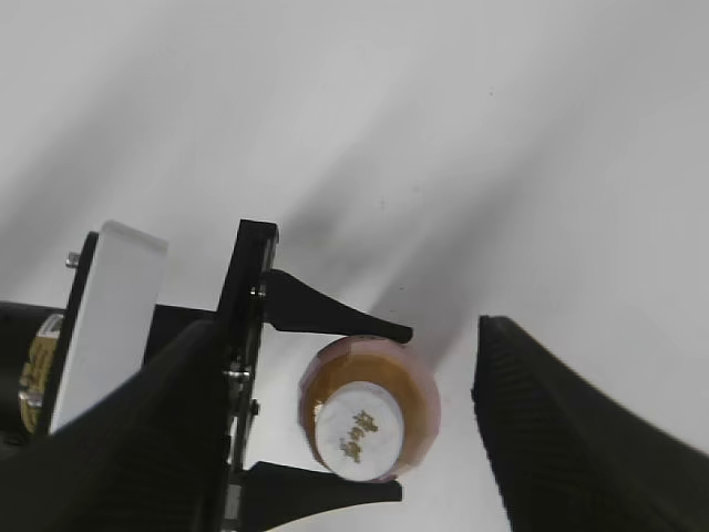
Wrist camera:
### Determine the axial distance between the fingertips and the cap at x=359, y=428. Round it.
About 0.04 m.

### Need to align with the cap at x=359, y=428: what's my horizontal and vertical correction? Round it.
0.00 m to the right, 0.06 m down.

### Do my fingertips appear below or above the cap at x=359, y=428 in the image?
Above.

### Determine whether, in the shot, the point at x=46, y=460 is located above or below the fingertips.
Below.

